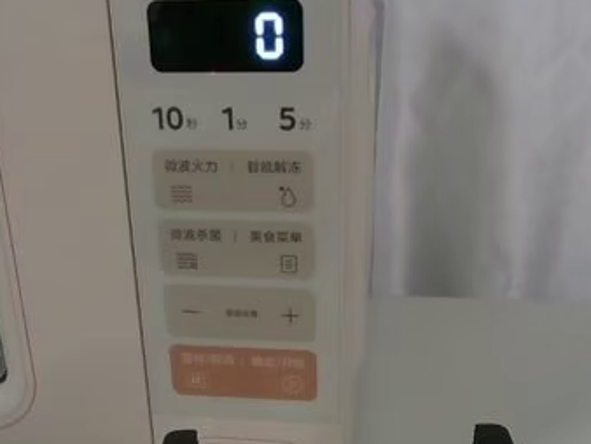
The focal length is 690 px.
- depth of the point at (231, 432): 28.6 centimetres.
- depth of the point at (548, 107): 55.7 centimetres.
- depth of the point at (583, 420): 38.6 centimetres.
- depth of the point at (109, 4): 23.1 centimetres.
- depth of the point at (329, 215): 24.9 centimetres.
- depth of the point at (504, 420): 38.5 centimetres.
